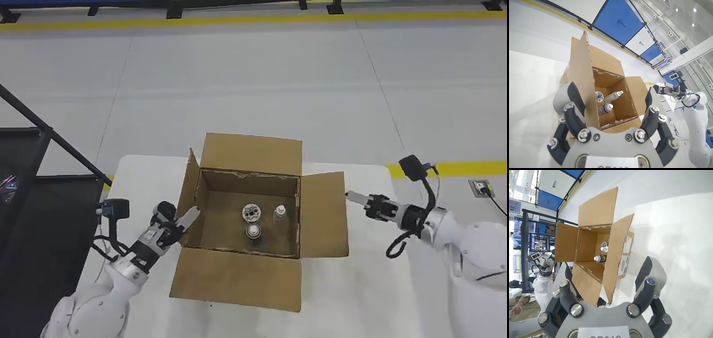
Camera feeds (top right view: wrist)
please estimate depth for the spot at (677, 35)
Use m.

4.849

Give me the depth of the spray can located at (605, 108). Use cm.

35.3

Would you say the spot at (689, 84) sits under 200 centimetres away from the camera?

Nope.

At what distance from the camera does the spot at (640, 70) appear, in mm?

3248

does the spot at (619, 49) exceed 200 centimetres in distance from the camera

Yep.

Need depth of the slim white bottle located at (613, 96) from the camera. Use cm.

41.7

